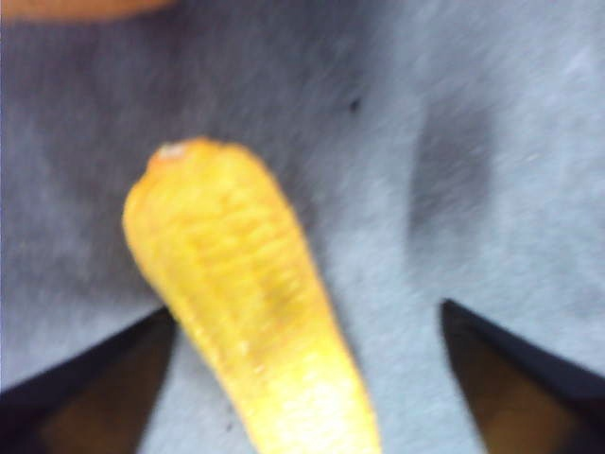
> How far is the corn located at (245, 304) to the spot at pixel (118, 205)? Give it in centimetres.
5.8 cm.
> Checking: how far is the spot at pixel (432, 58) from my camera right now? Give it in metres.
0.160 m.
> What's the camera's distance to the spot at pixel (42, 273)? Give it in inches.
5.2 in.
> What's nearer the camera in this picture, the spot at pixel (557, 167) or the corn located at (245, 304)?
The corn located at (245, 304).
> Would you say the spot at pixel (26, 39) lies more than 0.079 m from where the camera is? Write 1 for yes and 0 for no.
1
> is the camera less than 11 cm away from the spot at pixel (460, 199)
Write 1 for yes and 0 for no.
0
